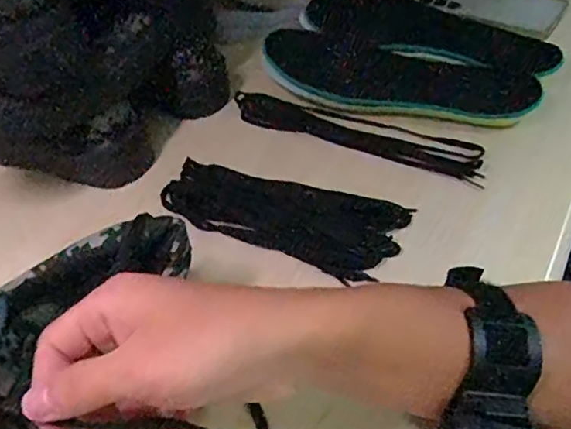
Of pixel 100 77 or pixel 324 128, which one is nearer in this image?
pixel 100 77

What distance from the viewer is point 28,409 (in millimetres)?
245

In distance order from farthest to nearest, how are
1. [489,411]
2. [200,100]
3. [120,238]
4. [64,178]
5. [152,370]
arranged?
[200,100]
[64,178]
[120,238]
[489,411]
[152,370]

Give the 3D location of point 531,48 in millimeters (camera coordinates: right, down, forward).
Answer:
(223, -150, 512)

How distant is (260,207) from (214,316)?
20.6 centimetres

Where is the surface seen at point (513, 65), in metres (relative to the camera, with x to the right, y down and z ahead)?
(0.207, -0.135, 0.513)

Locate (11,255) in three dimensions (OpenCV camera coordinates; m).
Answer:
(-0.220, 0.033, 0.459)

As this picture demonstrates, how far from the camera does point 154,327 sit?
24.3cm

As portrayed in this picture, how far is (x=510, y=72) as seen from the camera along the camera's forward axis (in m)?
0.515

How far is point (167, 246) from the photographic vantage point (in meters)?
0.333

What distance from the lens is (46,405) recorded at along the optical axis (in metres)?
0.244

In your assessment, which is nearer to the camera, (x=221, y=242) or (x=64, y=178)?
(x=221, y=242)

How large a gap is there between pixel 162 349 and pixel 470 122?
1.188 ft

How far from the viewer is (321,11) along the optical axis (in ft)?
2.016

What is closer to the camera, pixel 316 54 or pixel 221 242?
pixel 221 242

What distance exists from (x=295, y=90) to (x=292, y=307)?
1.097 ft

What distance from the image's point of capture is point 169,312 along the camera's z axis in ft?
0.816

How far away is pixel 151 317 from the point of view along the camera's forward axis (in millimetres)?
246

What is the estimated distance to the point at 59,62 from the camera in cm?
42.2

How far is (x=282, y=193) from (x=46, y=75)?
0.195m

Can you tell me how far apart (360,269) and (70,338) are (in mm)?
213

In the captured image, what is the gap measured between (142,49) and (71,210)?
14.9cm

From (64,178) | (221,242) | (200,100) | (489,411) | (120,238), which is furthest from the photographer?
(200,100)
